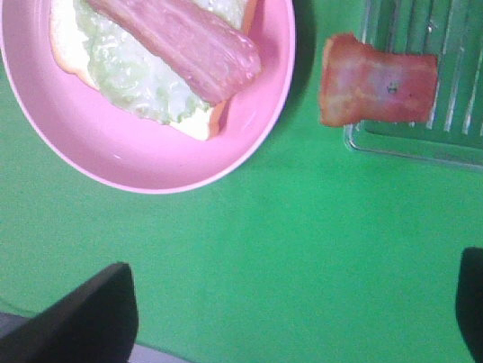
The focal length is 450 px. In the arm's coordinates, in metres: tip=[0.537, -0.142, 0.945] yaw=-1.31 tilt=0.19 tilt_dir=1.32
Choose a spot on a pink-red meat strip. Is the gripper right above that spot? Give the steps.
Pink-red meat strip: pixel (217, 58)
Going straight down, the gripper lands at: (336, 148)
Offset right in the picture ≈ -0.076 m
Offset up in the picture ≈ 0.060 m
Picture right, in the arm's axes = (cos(yaw), sin(yaw)) = (cos(-1.31), sin(-1.31)) = (0.258, -0.966)
Picture up, in the arm's axes = (-sin(yaw), cos(yaw)) = (0.966, 0.258)
Move = offset right * picture right + offset up * picture up = -0.076 * (0.258, -0.966) + 0.060 * (0.966, 0.258) = (0.038, 0.089) m
Target = tip + move = (0.537, -0.142) + (0.038, 0.089) = (0.575, -0.053) m
Distance to move = sqrt(0.038^2 + 0.089^2) = 0.097 m
Lined up (within 0.02 m)? 0.097 >= 0.02, so no
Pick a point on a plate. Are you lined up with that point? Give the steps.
Plate: pixel (127, 151)
Going straight down, the gripper lands at: (336, 148)
Offset right in the picture ≈ -0.152 m
Offset up in the picture ≈ -0.009 m
Picture right, in the arm's axes = (cos(yaw), sin(yaw)) = (cos(-1.31), sin(-1.31)) = (0.258, -0.966)
Picture up, in the arm's axes = (-sin(yaw), cos(yaw)) = (0.966, 0.258)
Move = offset right * picture right + offset up * picture up = -0.152 * (0.258, -0.966) + (-0.009) * (0.966, 0.258) = (-0.048, 0.145) m
Target = tip + move = (0.537, -0.142) + (-0.048, 0.145) = (0.489, 0.003) m
Distance to move = sqrt((-0.048)^2 + 0.145^2) = 0.153 m
Lined up (within 0.02 m)? 0.153 >= 0.02, so no
